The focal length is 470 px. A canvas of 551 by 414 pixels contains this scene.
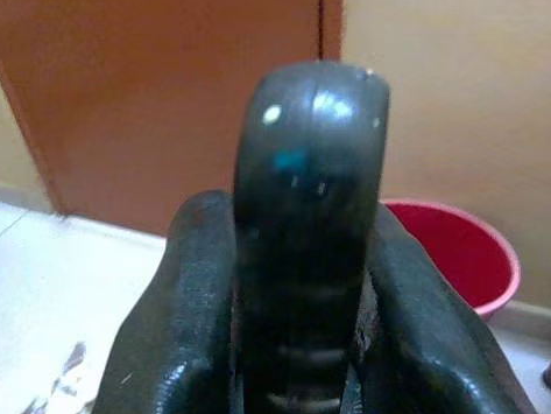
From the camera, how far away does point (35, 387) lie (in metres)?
0.949

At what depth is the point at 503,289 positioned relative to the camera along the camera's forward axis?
2.455ft

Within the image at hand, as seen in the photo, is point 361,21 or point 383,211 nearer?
point 383,211

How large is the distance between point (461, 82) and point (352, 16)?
19.4cm

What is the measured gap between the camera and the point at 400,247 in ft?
0.237

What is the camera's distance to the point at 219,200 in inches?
3.19

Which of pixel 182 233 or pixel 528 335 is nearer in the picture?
pixel 182 233

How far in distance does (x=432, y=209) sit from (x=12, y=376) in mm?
898

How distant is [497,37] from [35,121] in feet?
3.427

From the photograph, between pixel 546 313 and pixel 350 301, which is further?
pixel 546 313

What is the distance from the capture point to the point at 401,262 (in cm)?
6.9

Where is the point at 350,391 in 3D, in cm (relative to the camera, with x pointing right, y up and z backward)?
(1.1, -2.7, -7.2)

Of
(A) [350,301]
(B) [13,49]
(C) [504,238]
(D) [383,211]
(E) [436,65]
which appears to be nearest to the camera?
(A) [350,301]

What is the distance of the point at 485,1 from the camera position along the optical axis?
0.655 metres

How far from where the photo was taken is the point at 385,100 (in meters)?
0.062

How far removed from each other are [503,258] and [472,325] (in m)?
0.796

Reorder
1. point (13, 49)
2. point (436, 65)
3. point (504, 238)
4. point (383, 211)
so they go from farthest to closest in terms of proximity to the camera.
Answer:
1. point (13, 49)
2. point (504, 238)
3. point (436, 65)
4. point (383, 211)

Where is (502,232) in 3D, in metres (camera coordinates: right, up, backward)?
(0.402, -0.045, -0.867)

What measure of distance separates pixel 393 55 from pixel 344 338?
2.459 feet

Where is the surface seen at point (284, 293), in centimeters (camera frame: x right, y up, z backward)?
(0.1, -1.1, -6.0)

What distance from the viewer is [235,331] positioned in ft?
0.213

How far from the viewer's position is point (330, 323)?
61mm
